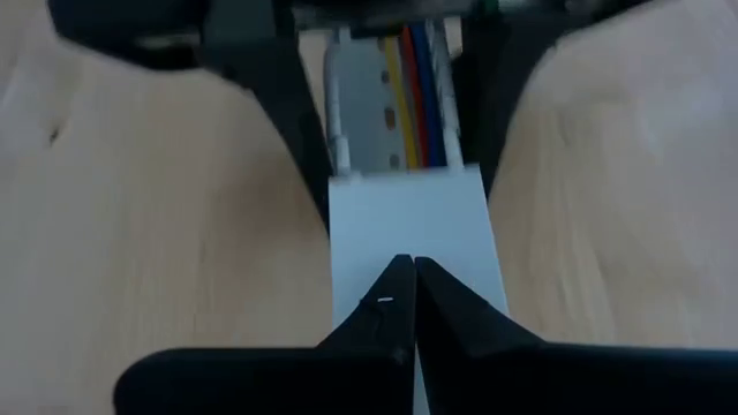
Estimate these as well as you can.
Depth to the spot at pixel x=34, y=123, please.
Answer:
194 mm
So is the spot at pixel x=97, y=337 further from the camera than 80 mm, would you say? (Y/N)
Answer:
Y
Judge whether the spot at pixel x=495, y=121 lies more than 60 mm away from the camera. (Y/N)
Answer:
Y
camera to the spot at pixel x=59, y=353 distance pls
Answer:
151 mm
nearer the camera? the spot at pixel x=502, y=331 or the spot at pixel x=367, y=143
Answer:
the spot at pixel x=502, y=331
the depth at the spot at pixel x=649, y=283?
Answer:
150 mm
